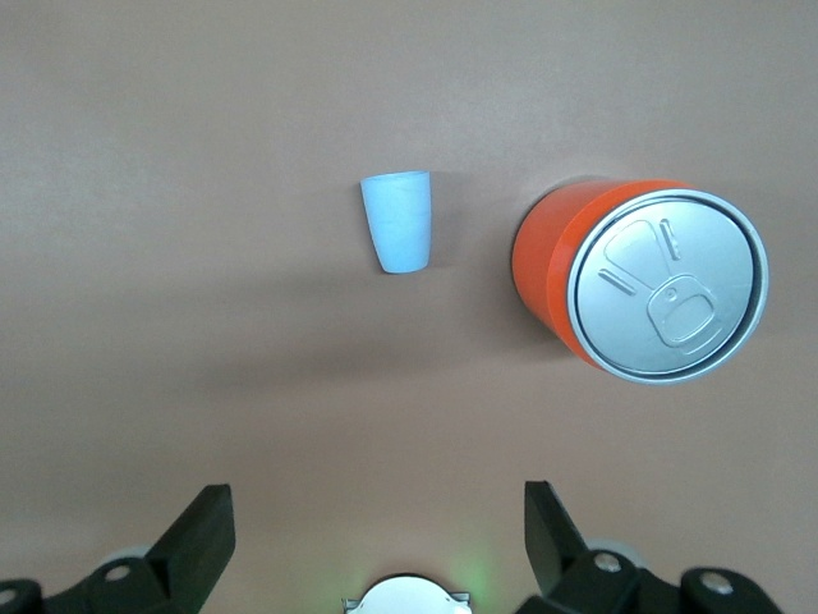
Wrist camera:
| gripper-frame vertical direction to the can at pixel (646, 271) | up |
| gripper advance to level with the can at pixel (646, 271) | 24.5 centimeters |
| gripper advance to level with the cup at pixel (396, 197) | 36.5 centimeters |
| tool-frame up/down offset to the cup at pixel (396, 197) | up: 13.3 centimeters |
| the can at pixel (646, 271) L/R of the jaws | right |
